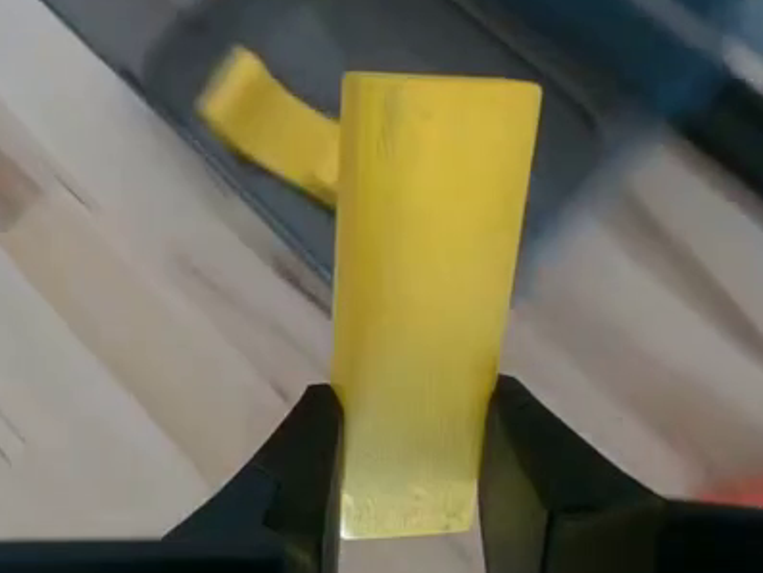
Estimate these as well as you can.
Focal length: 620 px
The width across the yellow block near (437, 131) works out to 2.5 centimetres.
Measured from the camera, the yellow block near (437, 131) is 8.1 centimetres away.
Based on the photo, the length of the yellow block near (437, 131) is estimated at 6.9 centimetres.
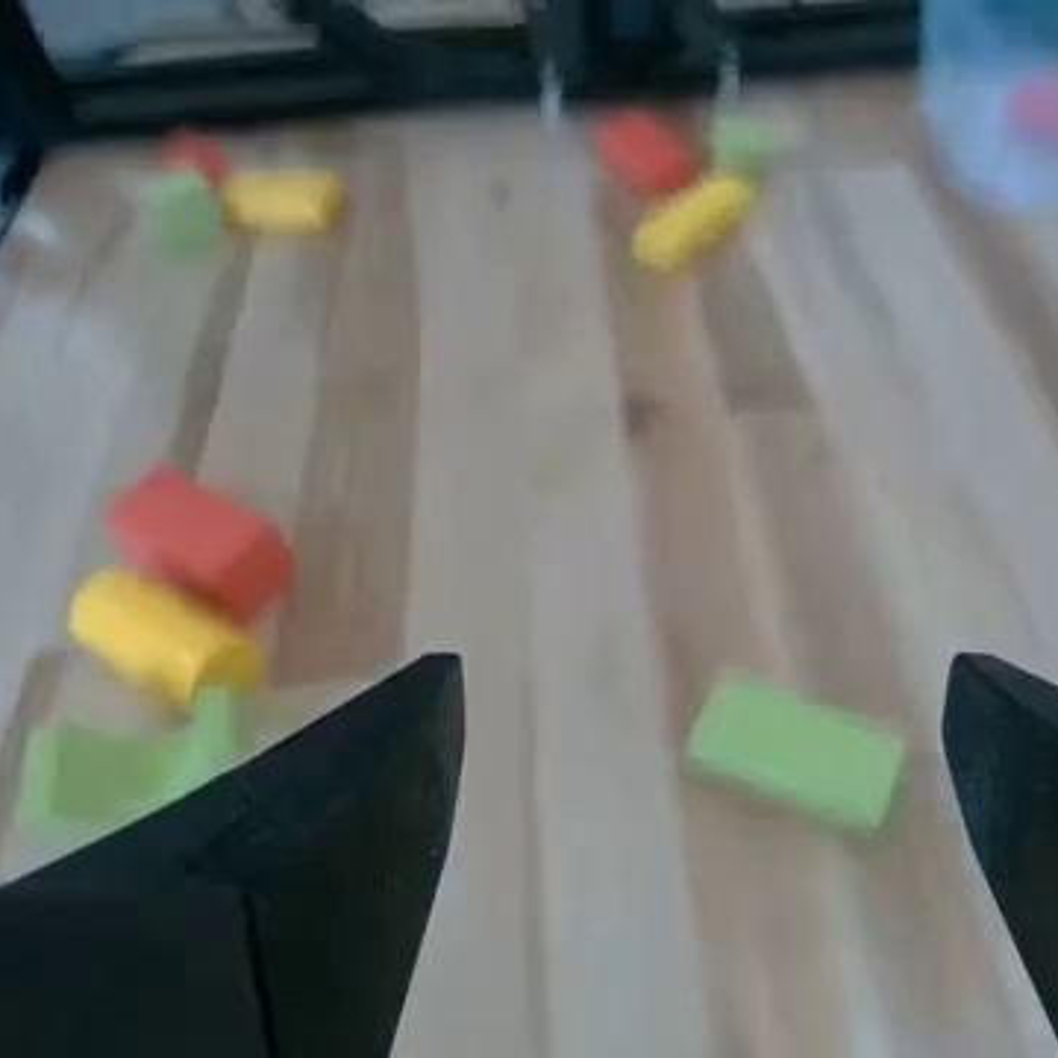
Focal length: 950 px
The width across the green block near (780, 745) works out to 3.2 centimetres.
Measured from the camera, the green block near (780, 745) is 28.9 centimetres away.
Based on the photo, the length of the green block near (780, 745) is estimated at 6.1 centimetres.
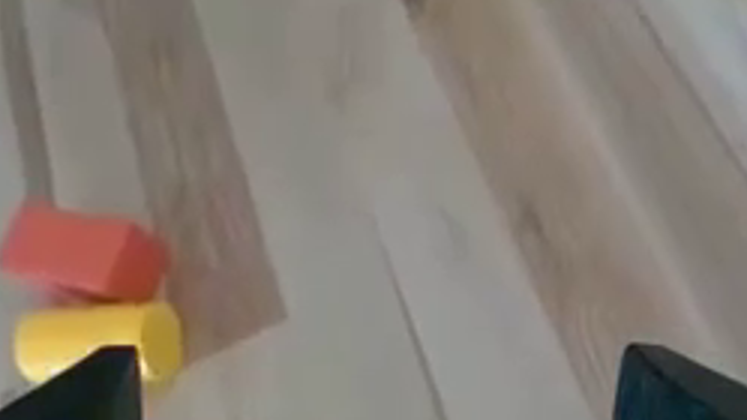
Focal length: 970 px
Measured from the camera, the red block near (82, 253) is 38.6 centimetres away.
